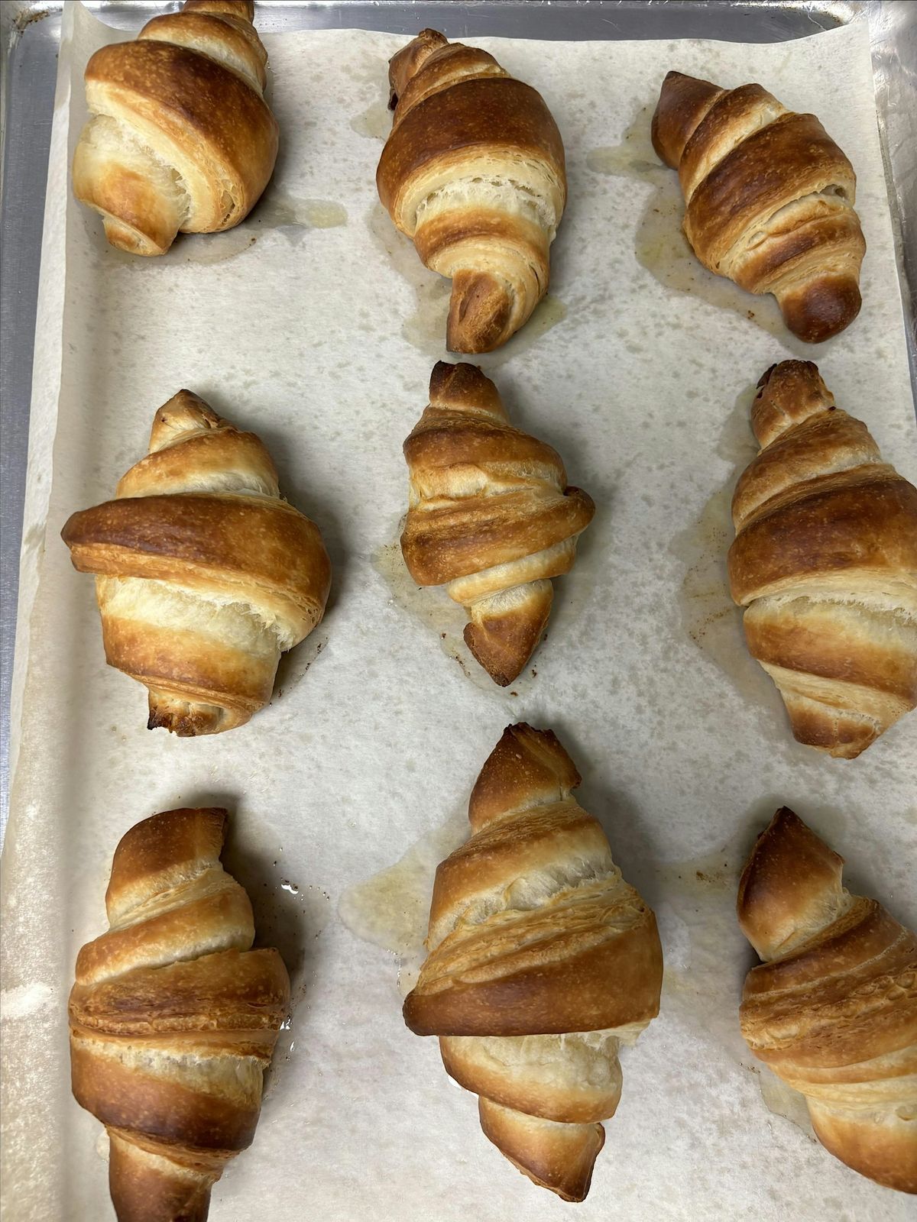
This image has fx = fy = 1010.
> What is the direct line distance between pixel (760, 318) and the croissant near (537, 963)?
271 millimeters
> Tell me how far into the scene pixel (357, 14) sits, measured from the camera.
458 millimeters
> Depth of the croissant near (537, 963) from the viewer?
315 millimeters
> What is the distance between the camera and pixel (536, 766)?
354 millimeters
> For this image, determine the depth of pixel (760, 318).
415 millimeters
